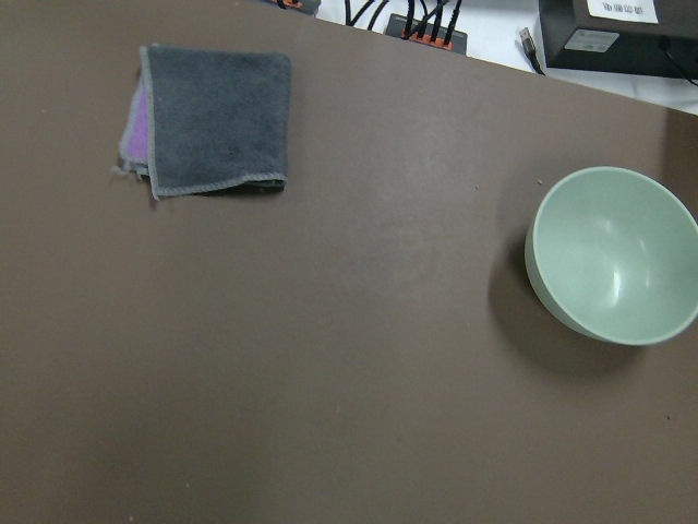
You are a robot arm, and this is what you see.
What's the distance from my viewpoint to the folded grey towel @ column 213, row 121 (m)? 0.409 meters
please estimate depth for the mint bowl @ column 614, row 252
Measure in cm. 40.3 centimeters
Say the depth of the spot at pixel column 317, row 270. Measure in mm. 392 millimeters
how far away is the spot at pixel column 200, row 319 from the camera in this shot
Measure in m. 0.372 meters
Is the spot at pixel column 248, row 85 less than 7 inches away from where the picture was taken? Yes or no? no
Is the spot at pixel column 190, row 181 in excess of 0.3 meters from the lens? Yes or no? yes
